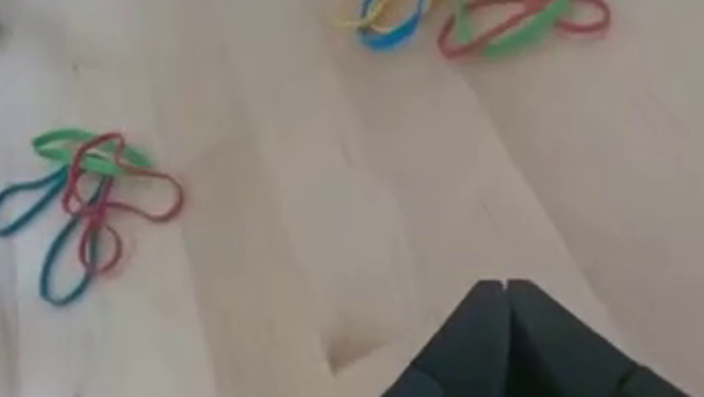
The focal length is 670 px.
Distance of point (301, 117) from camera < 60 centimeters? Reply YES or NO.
YES

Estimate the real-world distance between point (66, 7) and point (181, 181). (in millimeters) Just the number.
189

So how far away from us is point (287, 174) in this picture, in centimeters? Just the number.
29.2

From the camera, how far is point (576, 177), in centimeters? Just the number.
22.8

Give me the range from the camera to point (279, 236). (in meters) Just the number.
0.279

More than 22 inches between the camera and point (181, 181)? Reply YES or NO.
NO

